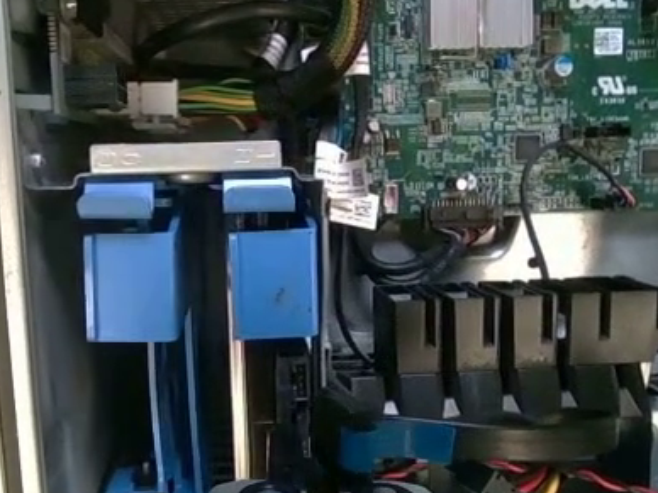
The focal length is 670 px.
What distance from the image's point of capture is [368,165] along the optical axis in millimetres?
299

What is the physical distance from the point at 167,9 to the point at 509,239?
18.8 cm

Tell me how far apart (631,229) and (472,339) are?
0.140 meters

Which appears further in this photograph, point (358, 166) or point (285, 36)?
point (285, 36)

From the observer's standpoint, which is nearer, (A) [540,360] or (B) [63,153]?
(B) [63,153]

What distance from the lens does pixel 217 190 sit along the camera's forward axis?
17.8 cm

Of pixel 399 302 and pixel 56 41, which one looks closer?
pixel 56 41

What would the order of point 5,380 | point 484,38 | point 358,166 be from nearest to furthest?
1. point 5,380
2. point 358,166
3. point 484,38

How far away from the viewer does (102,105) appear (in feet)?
0.548

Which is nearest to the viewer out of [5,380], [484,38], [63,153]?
[5,380]

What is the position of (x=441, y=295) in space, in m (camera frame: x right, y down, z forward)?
(0.040, 0.017, 0.243)

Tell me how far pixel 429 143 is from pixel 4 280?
20.6 cm

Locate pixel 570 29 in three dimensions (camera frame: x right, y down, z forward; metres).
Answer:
(0.105, -0.095, 0.303)

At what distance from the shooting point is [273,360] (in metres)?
0.170

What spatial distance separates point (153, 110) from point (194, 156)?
0.059 metres

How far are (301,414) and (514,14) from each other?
0.658ft

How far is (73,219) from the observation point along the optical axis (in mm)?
164

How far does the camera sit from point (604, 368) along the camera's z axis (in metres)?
0.242

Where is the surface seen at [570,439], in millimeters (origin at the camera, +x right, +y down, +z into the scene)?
(68, 55, 196)

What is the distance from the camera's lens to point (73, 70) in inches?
6.37

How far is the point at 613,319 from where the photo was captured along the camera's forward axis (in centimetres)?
24.0

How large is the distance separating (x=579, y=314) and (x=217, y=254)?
13.0 cm

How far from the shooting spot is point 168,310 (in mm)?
157
